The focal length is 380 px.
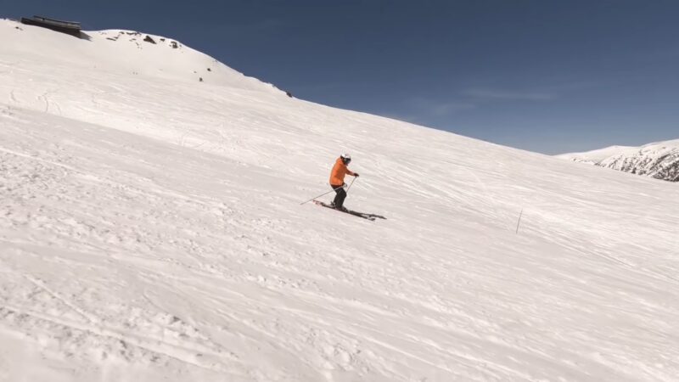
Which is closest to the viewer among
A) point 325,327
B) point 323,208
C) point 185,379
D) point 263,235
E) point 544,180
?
point 185,379

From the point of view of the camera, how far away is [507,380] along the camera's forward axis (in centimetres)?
440

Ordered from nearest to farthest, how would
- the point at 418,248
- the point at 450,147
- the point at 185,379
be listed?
the point at 185,379, the point at 418,248, the point at 450,147

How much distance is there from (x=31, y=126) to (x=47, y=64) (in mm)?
21660

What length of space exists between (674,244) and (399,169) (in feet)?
39.1

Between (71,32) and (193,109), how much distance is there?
230ft

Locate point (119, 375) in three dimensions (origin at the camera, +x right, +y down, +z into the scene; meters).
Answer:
(-1.68, 1.41, 2.91)

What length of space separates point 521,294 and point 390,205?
7274 mm

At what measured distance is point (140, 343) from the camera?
3330 mm

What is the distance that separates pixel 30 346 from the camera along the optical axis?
9.64 ft

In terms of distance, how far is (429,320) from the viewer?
5.50 metres

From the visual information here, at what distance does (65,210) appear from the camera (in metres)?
6.29

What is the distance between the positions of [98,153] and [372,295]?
9.63 meters

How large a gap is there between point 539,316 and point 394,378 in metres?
3.86

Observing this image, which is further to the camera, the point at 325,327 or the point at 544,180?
the point at 544,180

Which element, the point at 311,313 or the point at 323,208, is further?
the point at 323,208

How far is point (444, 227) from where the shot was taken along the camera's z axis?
12.1 metres

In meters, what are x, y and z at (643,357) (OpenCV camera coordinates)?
(4.52, 2.48, 5.65)

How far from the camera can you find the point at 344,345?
13.9 feet

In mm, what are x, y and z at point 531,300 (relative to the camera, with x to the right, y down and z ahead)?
(3632, 2061, 7184)

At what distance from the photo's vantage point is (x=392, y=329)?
4.95 m

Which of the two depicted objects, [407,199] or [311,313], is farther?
[407,199]

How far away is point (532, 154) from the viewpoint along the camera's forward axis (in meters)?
31.2
